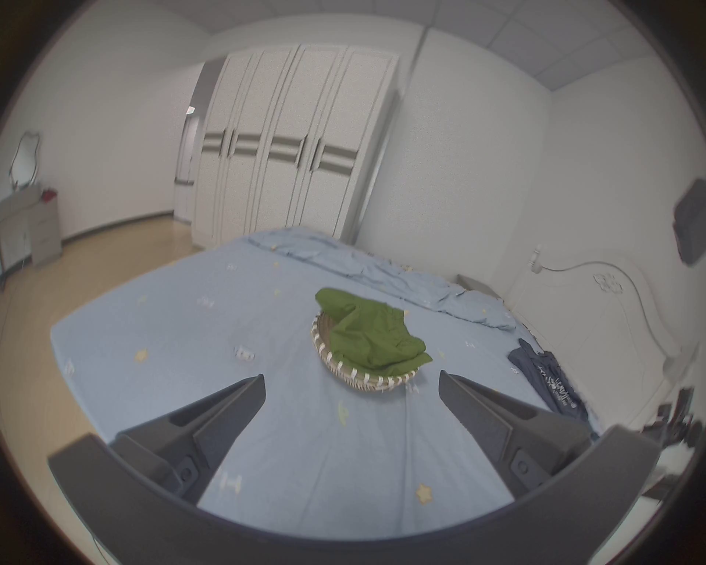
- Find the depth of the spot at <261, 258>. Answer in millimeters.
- 840 mm
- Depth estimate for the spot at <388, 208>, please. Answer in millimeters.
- 1755 mm
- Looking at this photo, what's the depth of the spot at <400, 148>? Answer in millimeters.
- 1521 mm
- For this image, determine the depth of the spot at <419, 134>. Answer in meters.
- 1.44 m
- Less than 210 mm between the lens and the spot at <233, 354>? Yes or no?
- no
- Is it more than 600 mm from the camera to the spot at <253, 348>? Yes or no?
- no
